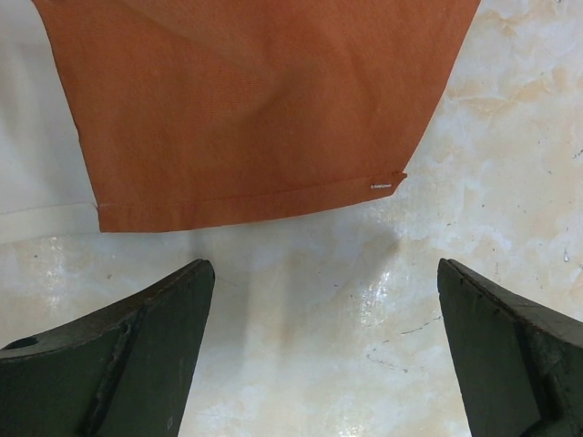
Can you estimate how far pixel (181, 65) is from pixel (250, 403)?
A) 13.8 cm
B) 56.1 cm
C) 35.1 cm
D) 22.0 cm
A
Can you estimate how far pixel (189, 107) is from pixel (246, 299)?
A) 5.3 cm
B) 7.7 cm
B
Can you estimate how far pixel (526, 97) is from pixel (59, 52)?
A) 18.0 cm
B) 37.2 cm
A
